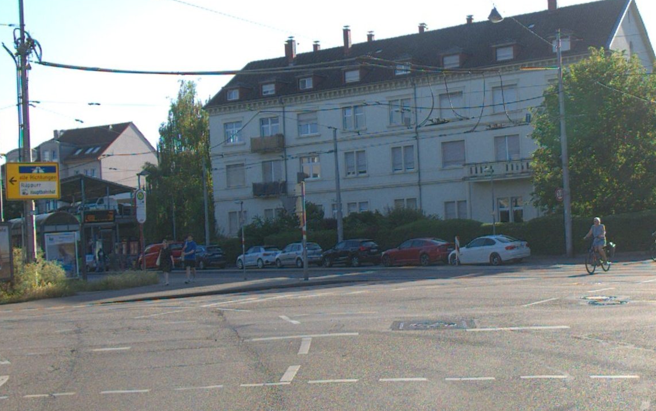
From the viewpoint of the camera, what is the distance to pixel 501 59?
223ft

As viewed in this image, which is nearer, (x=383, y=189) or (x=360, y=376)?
(x=360, y=376)

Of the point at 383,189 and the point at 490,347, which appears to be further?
the point at 383,189

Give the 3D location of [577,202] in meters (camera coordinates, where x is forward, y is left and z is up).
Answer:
(51.44, -14.12, 0.14)

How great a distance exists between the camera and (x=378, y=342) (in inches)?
473

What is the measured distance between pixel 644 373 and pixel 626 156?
152 feet

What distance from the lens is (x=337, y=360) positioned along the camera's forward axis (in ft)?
34.8

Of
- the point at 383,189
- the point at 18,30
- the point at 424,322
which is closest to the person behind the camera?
the point at 424,322

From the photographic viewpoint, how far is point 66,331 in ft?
52.6

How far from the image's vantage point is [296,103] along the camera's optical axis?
78.1 meters

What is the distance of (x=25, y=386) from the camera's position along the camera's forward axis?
1019cm

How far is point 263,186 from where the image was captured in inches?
3107

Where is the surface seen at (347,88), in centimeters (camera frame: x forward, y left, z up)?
(7478, -158, 894)

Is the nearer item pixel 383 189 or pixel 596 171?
pixel 596 171

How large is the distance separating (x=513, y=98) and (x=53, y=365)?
193ft

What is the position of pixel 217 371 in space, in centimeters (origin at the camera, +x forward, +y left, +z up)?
(1035, 122, -175)

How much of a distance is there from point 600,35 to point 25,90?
146 feet

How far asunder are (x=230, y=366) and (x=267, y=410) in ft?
8.87

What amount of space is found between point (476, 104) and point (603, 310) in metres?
55.4

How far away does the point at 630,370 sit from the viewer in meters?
9.36

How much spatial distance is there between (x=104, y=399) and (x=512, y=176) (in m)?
58.6

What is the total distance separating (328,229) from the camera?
7042 centimetres

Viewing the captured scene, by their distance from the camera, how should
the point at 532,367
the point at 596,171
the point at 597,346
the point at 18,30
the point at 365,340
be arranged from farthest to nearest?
the point at 596,171 > the point at 18,30 > the point at 365,340 > the point at 597,346 > the point at 532,367
